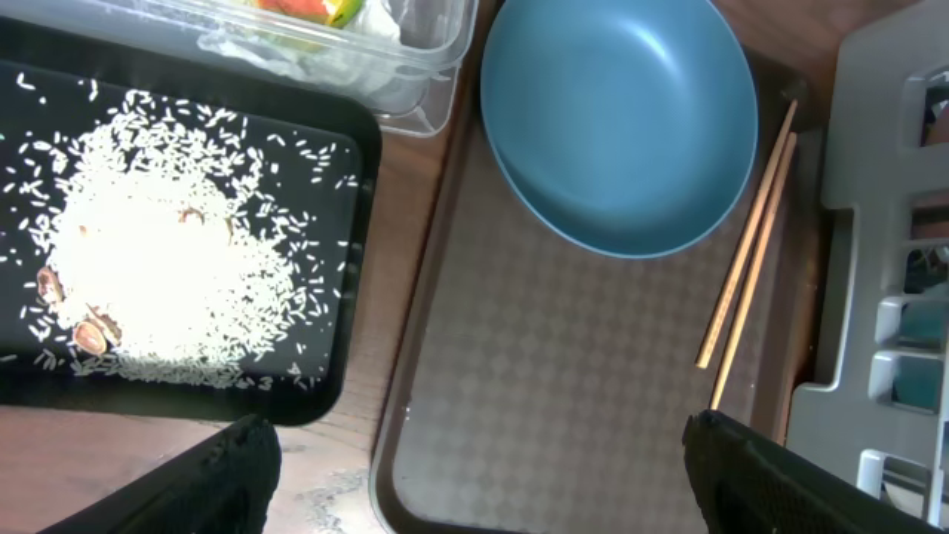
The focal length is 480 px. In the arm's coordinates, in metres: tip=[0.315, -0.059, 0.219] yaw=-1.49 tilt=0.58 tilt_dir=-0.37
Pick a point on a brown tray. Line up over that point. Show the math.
Brown tray: pixel (595, 387)
Where the gripper would land: (379, 339)
Error right in the image ≈ 0.154 m
Error up in the image ≈ -0.038 m
Image right, in the arm's axes = (cos(yaw), sin(yaw)) = (cos(-1.49), sin(-1.49)) = (0.081, -0.997)
Image up, in the arm's axes = (-sin(yaw), cos(yaw)) = (0.997, 0.081)
Move = error right × image right + error up × image up = 0.154 × (0.081, -0.997) + (-0.038) × (0.997, 0.081) = (-0.025, -0.157) m
New position = tip + move = (0.315, -0.059) + (-0.025, -0.157) = (0.290, -0.216) m
Distance to move = √((-0.025)² + (-0.157)²) = 0.159 m
Lined up to begin with (within 0.02 m)? 0.159 ≥ 0.02, so no
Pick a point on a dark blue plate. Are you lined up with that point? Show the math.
Dark blue plate: pixel (620, 120)
Where the gripper would land: (379, 339)
Error right in the image ≈ 0.175 m
Error up in the image ≈ 0.161 m
Image right, in the arm's axes = (cos(yaw), sin(yaw)) = (cos(-1.49), sin(-1.49)) = (0.081, -0.997)
Image up, in the arm's axes = (-sin(yaw), cos(yaw)) = (0.997, 0.081)
Move = error right × image right + error up × image up = 0.175 × (0.081, -0.997) + 0.161 × (0.997, 0.081) = (0.175, -0.161) m
New position = tip + move = (0.315, -0.059) + (0.175, -0.161) = (0.490, -0.220) m
Distance to move = √(0.175² + (-0.161)²) = 0.238 m
Lined up (within 0.02 m)? 0.238 ≥ 0.02, so no
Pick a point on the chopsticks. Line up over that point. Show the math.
Chopsticks: pixel (739, 254)
Where the gripper would land: (379, 339)
Error right in the image ≈ 0.280 m
Error up in the image ≈ 0.064 m
Image right, in the arm's axes = (cos(yaw), sin(yaw)) = (cos(-1.49), sin(-1.49)) = (0.081, -0.997)
Image up, in the arm's axes = (-sin(yaw), cos(yaw)) = (0.997, 0.081)
Move = error right × image right + error up × image up = 0.280 × (0.081, -0.997) + 0.064 × (0.997, 0.081) = (0.086, -0.274) m
New position = tip + move = (0.315, -0.059) + (0.086, -0.274) = (0.401, -0.333) m
Distance to move = √(0.086² + (-0.274)²) = 0.287 m
Lined up to begin with (within 0.02 m)? 0.287 ≥ 0.02, so no
